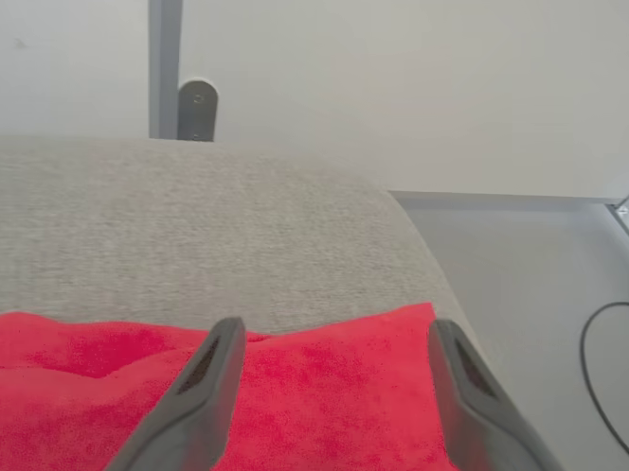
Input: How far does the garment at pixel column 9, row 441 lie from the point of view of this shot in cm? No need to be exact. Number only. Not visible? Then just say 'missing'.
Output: 14
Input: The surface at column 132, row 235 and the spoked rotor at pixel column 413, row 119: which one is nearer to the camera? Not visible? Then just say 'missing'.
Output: missing
